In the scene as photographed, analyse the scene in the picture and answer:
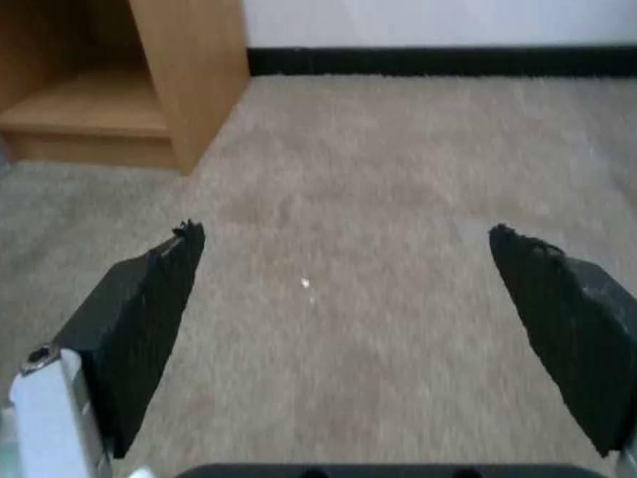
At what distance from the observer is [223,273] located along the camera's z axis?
0.45 meters

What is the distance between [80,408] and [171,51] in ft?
1.82

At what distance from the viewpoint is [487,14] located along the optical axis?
66.7 cm

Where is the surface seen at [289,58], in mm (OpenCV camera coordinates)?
(-66, -308, 798)

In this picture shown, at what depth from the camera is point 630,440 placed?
7.4cm

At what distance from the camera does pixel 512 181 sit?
0.52 metres

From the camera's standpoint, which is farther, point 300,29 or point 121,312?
point 300,29

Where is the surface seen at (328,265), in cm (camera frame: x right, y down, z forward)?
(1.3, 2.5, 44.7)

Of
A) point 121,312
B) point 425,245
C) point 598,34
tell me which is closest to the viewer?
point 121,312

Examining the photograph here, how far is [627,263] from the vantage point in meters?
0.41

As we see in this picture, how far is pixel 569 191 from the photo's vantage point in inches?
19.43

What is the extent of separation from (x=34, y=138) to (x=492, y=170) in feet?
2.66

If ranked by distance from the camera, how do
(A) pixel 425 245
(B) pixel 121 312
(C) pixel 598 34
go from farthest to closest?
1. (C) pixel 598 34
2. (A) pixel 425 245
3. (B) pixel 121 312

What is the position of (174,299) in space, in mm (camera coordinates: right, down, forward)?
(-43, 13, 105)

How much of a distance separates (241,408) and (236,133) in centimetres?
44.4

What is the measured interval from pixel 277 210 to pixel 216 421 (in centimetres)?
25.2

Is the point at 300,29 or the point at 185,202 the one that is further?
the point at 300,29

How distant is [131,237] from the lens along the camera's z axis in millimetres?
511

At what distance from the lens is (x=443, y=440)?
0.31 m

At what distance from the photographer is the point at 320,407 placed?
33.4 centimetres

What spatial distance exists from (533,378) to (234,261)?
35.1 cm

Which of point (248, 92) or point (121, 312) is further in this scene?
point (248, 92)

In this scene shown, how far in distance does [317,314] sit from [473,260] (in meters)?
0.20
